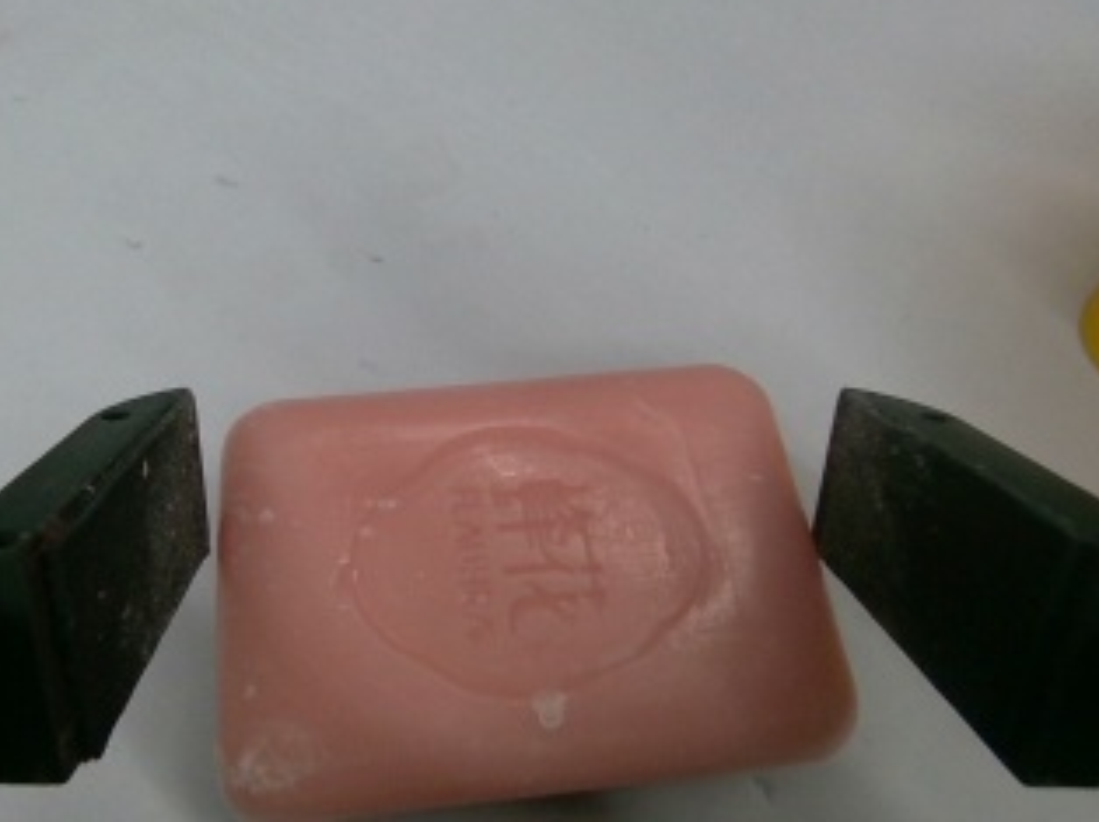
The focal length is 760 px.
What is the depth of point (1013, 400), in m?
0.135
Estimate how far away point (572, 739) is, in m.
0.085
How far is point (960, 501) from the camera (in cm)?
7.3
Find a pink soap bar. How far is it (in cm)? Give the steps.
Pixel: (526, 620)
Edge pixels: (220, 617), (816, 563)
Size in pixels = sqrt((816 - 220)^2 + (617 - 563)^2) = 598 px
Actual size ≈ 7.4 cm
Distance = focal length * actual size / size in pixels = 760 * 7.4 / 598 = 9.4 cm
